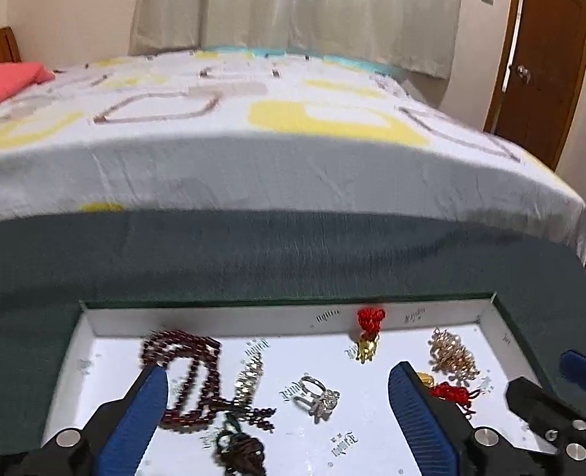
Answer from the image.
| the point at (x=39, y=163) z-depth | 38.0 cm |
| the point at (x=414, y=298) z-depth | 24.4 cm |
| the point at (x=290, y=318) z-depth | 23.3 cm |
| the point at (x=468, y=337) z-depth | 25.3 cm |
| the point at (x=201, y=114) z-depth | 48.9 cm |
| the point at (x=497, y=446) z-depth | 6.1 cm |
